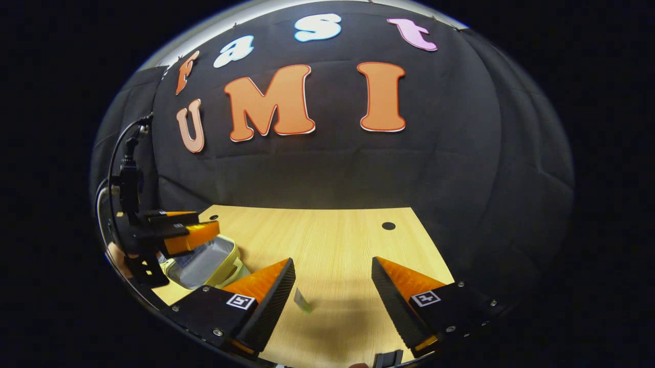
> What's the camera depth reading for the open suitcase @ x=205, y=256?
I'd estimate 41.7 centimeters.
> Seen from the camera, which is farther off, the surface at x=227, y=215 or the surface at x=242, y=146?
The surface at x=227, y=215 is more distant.
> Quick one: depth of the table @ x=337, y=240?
I'd say 53.4 centimeters.
